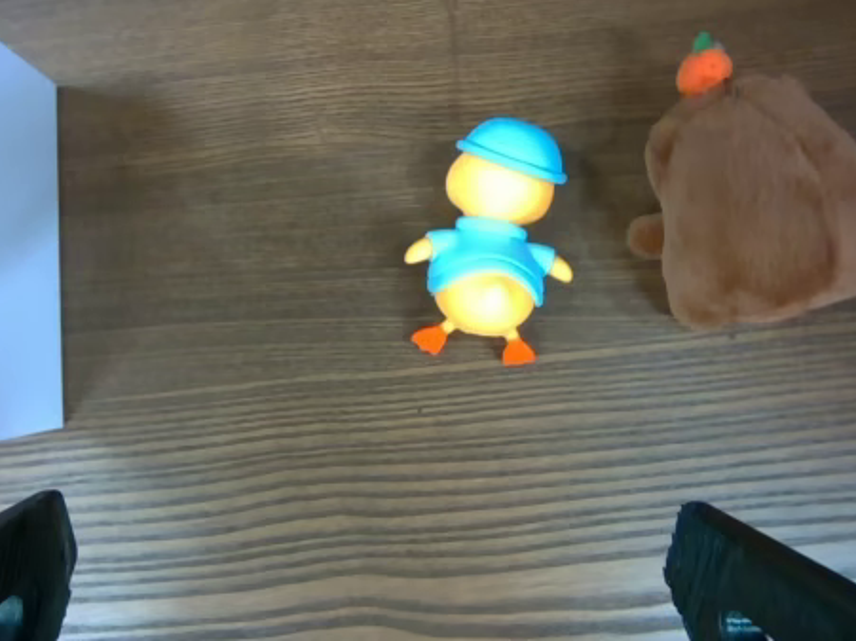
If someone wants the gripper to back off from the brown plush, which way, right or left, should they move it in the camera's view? left
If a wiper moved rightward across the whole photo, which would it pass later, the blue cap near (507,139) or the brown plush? the brown plush
